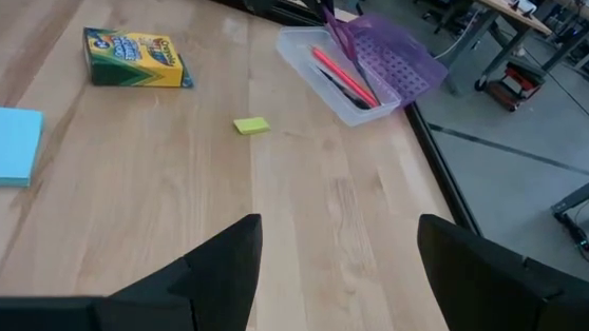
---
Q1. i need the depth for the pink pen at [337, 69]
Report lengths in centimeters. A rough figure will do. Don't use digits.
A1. Sixty-one centimetres.

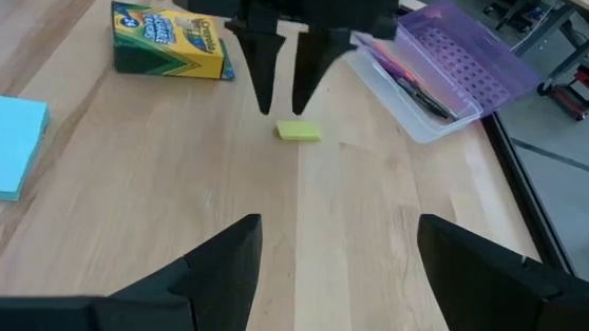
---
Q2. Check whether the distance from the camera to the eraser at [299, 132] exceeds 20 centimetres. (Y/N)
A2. Y.

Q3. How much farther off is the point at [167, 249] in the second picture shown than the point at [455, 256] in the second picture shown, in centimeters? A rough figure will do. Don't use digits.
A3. Sixteen centimetres.

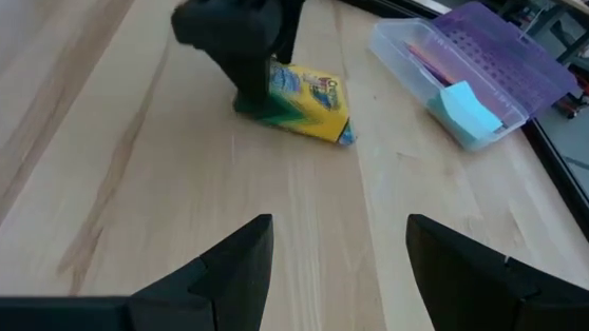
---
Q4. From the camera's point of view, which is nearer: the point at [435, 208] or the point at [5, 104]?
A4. The point at [5, 104].

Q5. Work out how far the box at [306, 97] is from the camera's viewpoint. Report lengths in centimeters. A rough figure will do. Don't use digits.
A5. Twenty-nine centimetres.

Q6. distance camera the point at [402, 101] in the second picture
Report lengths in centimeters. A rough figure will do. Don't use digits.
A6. Forty-two centimetres.

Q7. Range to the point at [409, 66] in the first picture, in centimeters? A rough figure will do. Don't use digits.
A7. Sixty-seven centimetres.

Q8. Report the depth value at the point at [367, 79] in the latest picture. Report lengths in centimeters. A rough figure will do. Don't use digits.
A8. Forty-two centimetres.

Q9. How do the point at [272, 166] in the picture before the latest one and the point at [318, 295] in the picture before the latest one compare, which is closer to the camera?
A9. The point at [318, 295] in the picture before the latest one.

